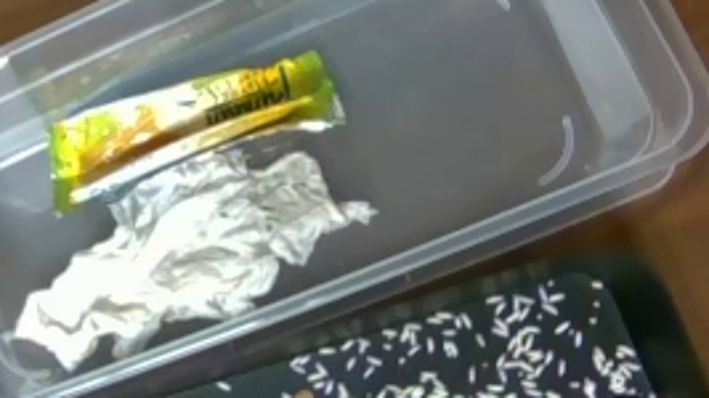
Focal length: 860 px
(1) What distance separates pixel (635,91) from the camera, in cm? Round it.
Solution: 32 centimetres.
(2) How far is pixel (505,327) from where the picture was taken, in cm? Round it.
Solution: 39 centimetres.
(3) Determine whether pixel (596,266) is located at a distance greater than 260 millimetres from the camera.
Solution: Yep.
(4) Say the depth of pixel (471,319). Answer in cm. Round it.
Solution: 39 centimetres.
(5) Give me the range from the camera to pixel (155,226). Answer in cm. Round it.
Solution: 37 centimetres.
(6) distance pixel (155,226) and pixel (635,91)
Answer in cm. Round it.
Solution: 20 centimetres.
